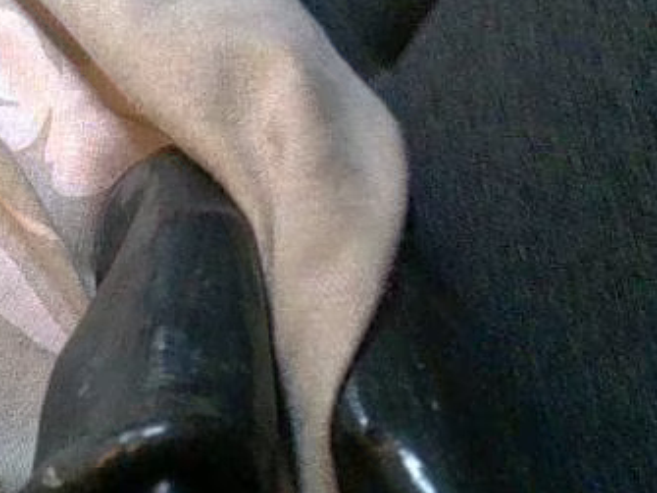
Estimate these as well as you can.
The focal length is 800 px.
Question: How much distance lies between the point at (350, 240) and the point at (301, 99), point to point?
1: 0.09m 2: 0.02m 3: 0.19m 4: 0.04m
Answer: 2

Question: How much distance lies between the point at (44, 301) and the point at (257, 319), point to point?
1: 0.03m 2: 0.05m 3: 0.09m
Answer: 1

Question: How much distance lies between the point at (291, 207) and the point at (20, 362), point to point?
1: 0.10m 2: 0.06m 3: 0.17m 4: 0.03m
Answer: 4

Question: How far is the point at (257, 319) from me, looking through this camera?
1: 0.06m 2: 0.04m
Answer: 1

